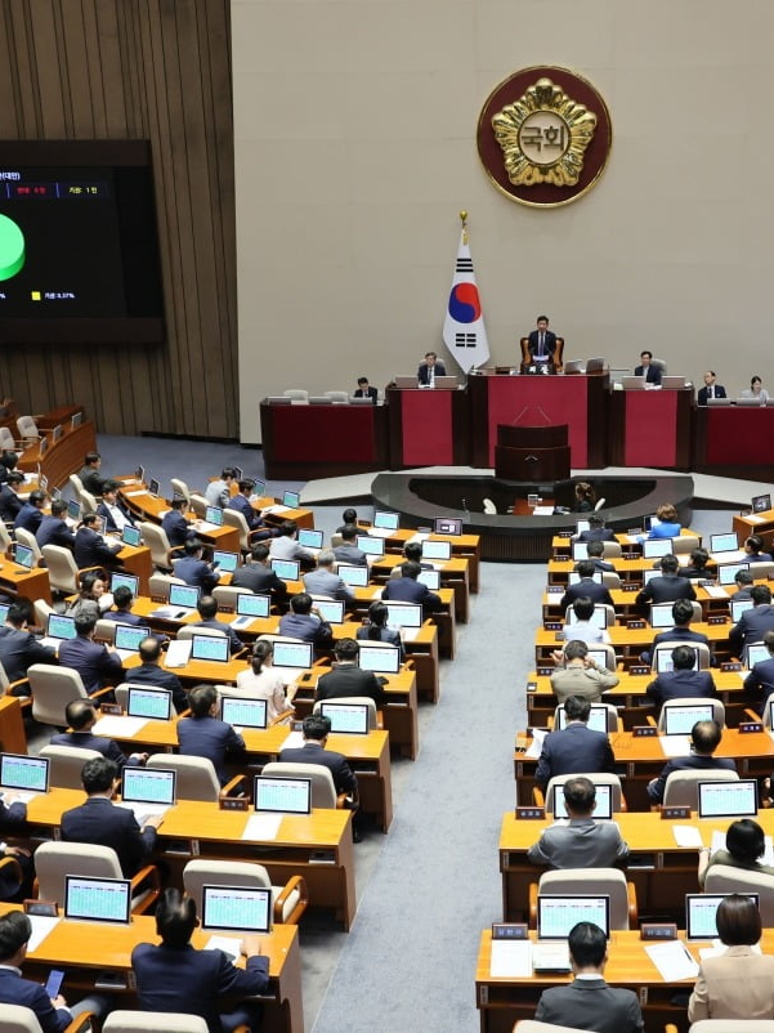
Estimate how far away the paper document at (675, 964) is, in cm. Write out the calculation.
Edges: (646, 946), (697, 975)
Physical size ~ 26.7 cm
Apparent size = sqrt((697 - 646)**2 + (975 - 946)**2) = 59 px
Focal length ~ 1180 px
Depth = focal length * physical size / apparent size = 1180 * 26.7 / 59 = 534.0 cm
